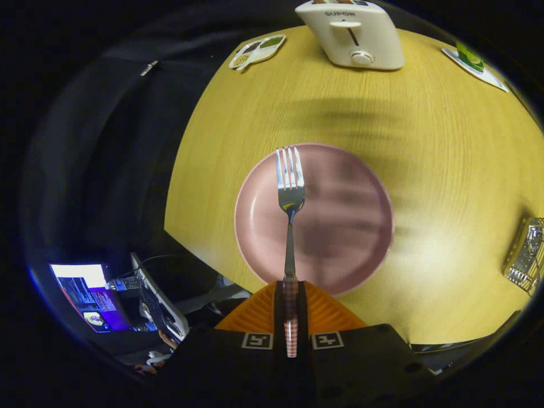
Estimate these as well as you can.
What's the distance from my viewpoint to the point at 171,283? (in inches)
37 inches
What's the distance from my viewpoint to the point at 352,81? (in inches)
8 inches
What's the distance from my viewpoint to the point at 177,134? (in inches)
30 inches
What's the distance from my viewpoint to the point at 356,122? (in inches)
8 inches
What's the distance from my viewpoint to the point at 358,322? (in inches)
3 inches
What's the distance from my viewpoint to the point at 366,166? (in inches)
7 inches
